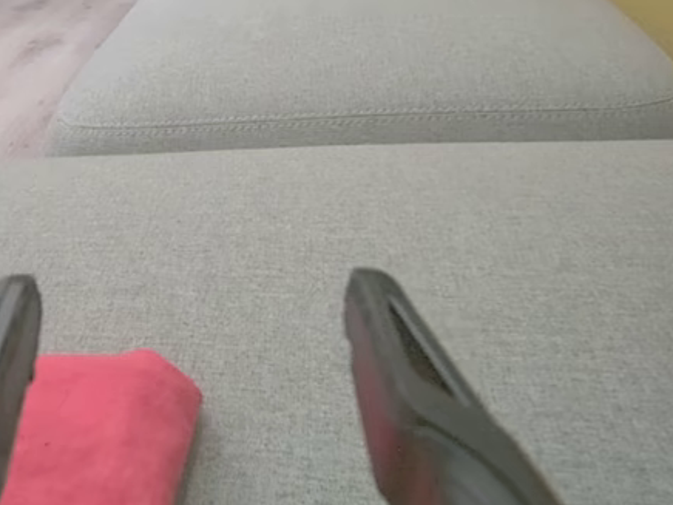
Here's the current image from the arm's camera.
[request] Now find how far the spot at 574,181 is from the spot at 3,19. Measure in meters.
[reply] 2.309 m
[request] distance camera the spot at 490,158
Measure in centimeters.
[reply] 44.9 cm
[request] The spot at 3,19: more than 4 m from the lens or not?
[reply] No
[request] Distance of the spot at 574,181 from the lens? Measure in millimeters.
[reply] 409 mm
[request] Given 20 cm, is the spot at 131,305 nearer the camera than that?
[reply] No
